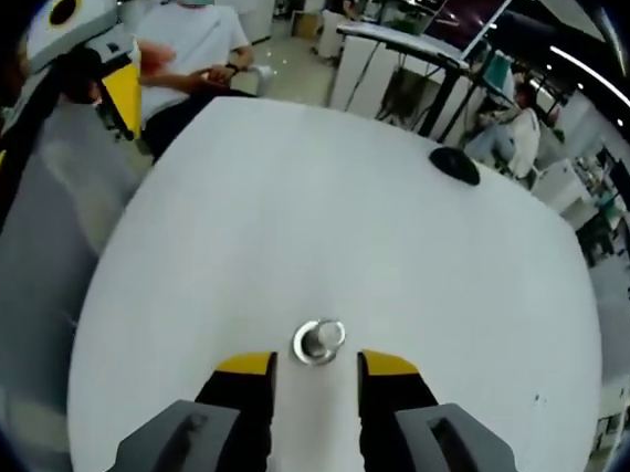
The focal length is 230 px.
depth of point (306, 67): 2398 millimetres
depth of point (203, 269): 195 millimetres
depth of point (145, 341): 147 millimetres
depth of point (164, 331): 156 millimetres
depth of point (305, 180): 274 millimetres
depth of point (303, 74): 2223 millimetres
